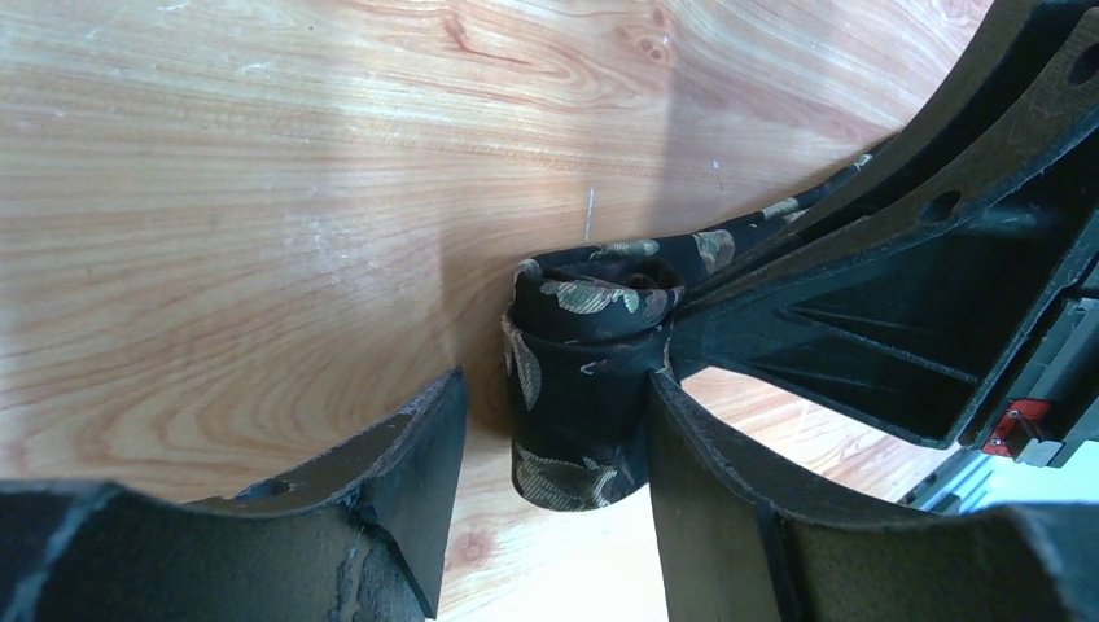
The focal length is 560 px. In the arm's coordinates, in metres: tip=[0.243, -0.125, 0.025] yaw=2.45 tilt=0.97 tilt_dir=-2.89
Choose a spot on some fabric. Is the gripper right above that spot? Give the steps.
Fabric: at (589, 316)
Going straight down, the gripper lands at: (554, 381)
Error right in the picture: about -0.005 m, after correcting for the viewing angle (in raw pixels, the point is right of the landing spot)
Error up in the picture: about 0.020 m
Picture right, in the arm's axes = (cos(yaw), sin(yaw)) = (cos(2.45), sin(2.45)) = (-0.770, 0.638)
Picture up, in the arm's axes = (-sin(yaw), cos(yaw)) = (-0.638, -0.770)
Move = error right * picture right + error up * picture up = -0.005 * (-0.770, 0.638) + 0.020 * (-0.638, -0.770) = (-0.009, -0.019) m
Goal = tip + move = (0.243, -0.125) + (-0.009, -0.019) = (0.234, -0.144) m
Distance to move = sqrt((-0.009)^2 + (-0.019)^2) = 0.021 m
Lined up (within 0.02 m)? 0.021 >= 0.02, so no
